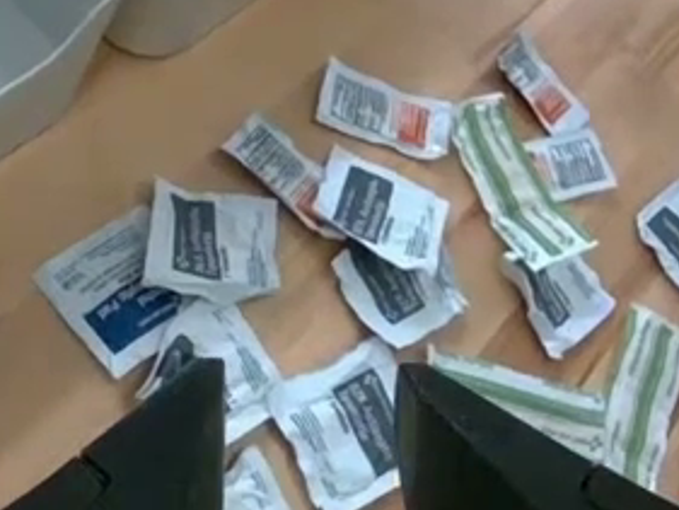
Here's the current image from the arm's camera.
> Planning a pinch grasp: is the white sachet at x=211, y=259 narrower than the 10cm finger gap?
yes
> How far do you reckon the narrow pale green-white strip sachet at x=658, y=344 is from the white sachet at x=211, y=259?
21.2cm
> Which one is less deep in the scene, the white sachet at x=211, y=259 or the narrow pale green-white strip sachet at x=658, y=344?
the white sachet
